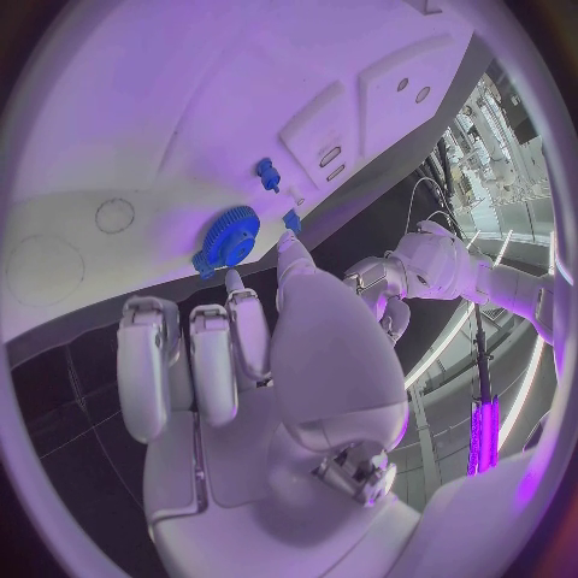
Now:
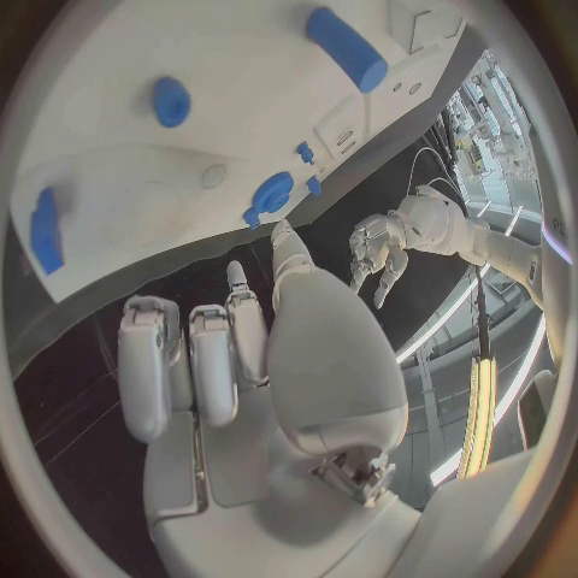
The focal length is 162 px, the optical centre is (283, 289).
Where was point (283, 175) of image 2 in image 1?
[242, 210]
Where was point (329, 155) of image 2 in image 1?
[309, 182]
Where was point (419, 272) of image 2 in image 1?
[414, 312]
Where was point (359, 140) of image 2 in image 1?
[351, 163]
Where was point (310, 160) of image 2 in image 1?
[273, 186]
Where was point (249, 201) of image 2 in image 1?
[197, 243]
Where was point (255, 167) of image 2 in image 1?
[187, 198]
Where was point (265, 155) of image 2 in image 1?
[197, 179]
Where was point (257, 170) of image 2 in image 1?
[190, 202]
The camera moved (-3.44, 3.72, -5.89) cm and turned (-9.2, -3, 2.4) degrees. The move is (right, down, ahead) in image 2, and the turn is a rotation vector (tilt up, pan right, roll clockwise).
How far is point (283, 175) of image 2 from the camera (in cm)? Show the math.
Match in image 1: (242, 210)
Lens distortion: too large to triangulate
Estimated depth ~ 18.2 cm
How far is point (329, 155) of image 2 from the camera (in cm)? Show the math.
Match in image 1: (309, 182)
Lens distortion: too large to triangulate
Estimated depth ~ 21.3 cm
